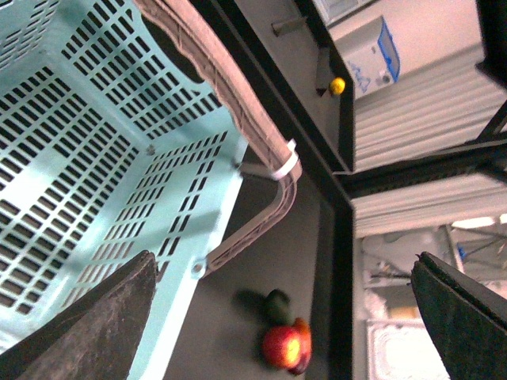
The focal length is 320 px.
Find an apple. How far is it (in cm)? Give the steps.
Location: (282, 340)
Edge pixels: (262, 347), (300, 347)
Apparent size = 300 - 262 = 38 px
True size ≈ 7.4 cm
Depth = focal length × true size / apparent size = 320 × 7.4 / 38 = 62.3 cm
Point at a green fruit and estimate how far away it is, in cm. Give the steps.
Location: (277, 312)
Edge pixels: (273, 290), (280, 324)
Apparent size = √((280 - 273)² + (324 - 290)²) = 35 px
True size ≈ 7.0 cm
Depth = focal length × true size / apparent size = 320 × 7.0 / 35 = 64.0 cm
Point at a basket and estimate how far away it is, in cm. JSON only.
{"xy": [123, 150], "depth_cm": 48.2}
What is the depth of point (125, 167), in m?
0.477
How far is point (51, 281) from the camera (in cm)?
36.0
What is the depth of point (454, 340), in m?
0.081
